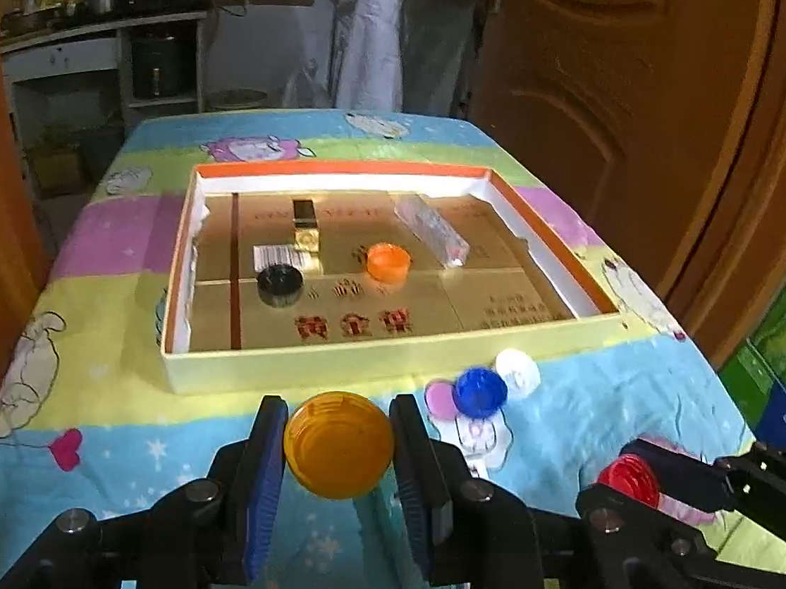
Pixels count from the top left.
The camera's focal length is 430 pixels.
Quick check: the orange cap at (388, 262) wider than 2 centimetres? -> Yes.
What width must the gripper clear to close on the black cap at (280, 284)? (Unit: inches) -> 1.2
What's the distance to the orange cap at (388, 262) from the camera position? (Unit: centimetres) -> 30.4
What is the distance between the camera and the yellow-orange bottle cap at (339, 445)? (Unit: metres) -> 0.111
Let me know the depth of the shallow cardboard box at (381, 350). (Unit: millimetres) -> 224
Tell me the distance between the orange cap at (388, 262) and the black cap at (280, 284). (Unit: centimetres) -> 7.9
